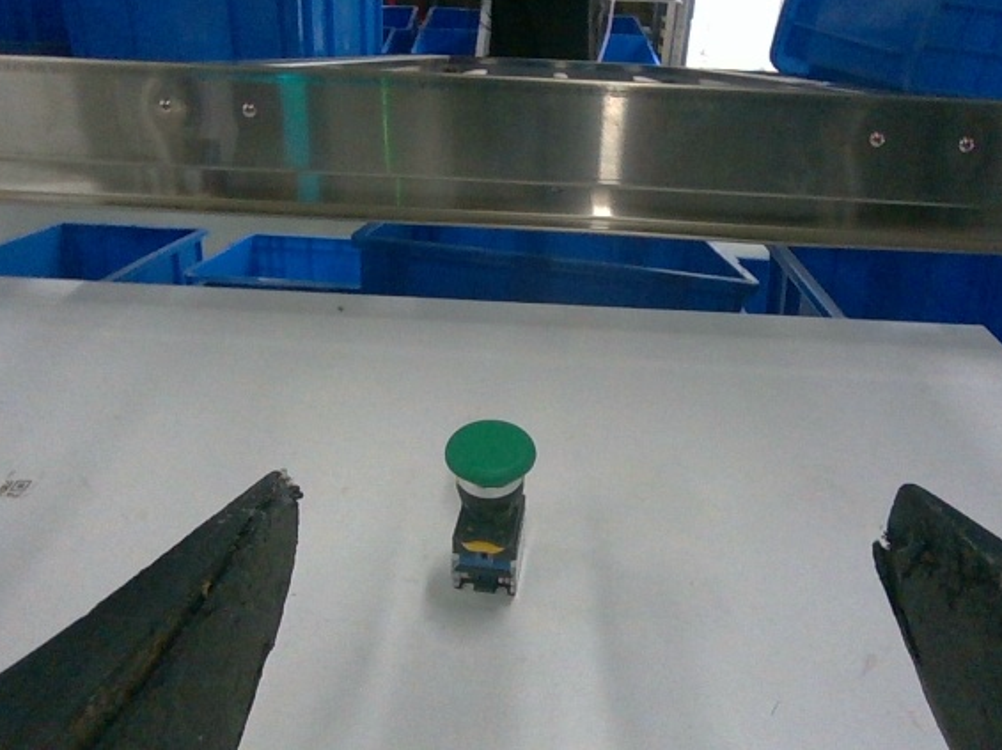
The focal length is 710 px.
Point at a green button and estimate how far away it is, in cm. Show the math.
Location: (488, 453)
Opposite edges: (446, 453), (534, 453)
Size in pixels = 534 − 446 = 88 px
Physical size ≈ 3.7 cm
Depth = focal length × physical size ÷ size in pixels = 710 × 3.7 ÷ 88 = 29.9 cm
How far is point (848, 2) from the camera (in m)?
0.62
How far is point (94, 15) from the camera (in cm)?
93.8
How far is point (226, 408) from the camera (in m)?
0.44
